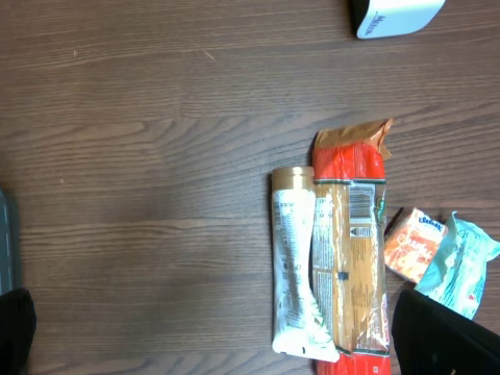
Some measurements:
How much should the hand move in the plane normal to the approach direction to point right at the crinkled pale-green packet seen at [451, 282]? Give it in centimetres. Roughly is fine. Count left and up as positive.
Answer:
(-27, -19)
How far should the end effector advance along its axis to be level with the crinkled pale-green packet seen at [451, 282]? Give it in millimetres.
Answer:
218
